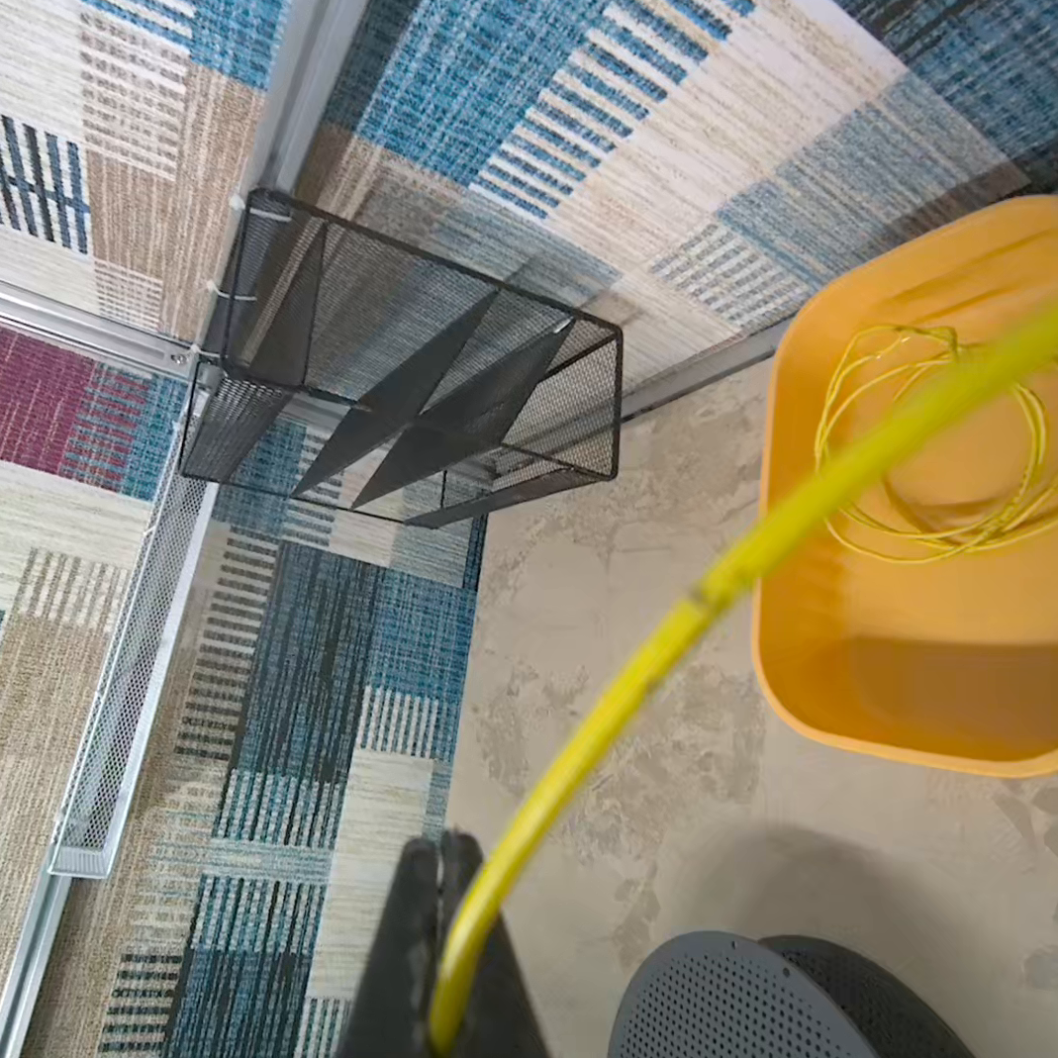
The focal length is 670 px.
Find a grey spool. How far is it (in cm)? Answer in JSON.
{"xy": [749, 1018], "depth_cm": 32.5}
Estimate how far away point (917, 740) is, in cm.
31.8
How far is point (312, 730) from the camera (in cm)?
80.4
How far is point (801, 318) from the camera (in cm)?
40.5
